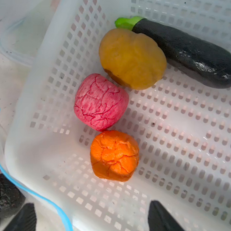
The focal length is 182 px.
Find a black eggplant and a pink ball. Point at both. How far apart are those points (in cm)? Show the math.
Black eggplant: at (189, 53), depth ~ 21.5 cm
Pink ball: at (100, 101), depth ~ 21.2 cm
Difference across the image ~ 11.8 cm
Depth difference = 21.5 - 21.2 = 0.3 cm
Distance = sqrt(difference across the image**2 + depth difference**2) = sqrt(11.8**2 + 0.3**2) = 11.8 cm
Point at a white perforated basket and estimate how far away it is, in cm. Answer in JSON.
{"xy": [217, 134], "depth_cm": 23.9}
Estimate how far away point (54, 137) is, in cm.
24.6
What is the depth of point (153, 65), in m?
0.210
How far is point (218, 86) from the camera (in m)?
0.213
